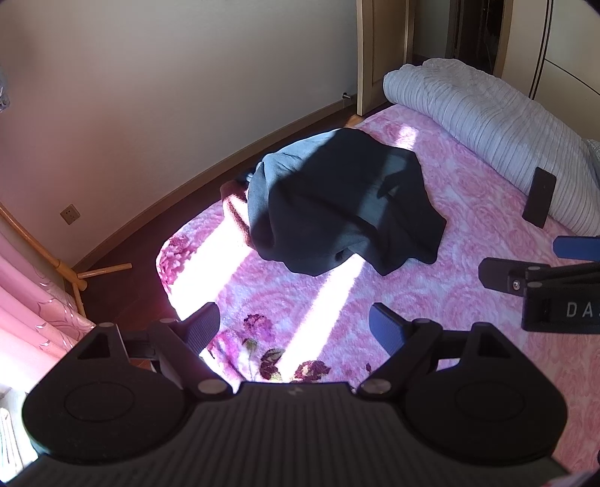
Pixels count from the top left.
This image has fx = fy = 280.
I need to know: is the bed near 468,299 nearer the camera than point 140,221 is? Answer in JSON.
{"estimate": true}
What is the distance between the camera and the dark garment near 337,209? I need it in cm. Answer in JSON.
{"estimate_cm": 52.6}
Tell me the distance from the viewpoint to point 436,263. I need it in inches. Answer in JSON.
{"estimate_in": 20.1}
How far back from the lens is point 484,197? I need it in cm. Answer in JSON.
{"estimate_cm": 60.2}
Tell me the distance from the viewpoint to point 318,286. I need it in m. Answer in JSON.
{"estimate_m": 0.489}
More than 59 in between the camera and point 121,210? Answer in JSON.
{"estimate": false}
